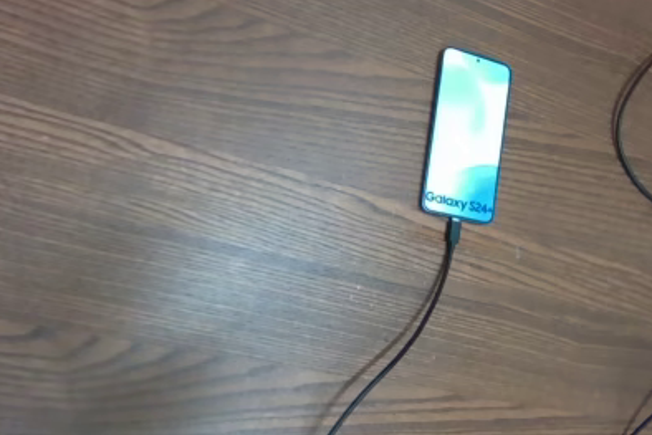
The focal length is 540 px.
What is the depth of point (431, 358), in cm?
49.9
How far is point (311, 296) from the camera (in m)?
0.463
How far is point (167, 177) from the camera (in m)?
0.425
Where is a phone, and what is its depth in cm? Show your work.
Position in the image: (465, 141)
Edge pixels: (456, 216), (476, 55)
Apparent size = √((476 − 456)² + (216 − 55)²) = 162 px
Physical size ≈ 15.3 cm
Depth = focal length × physical size ÷ apparent size = 540 × 15.3 ÷ 162 = 51.0 cm
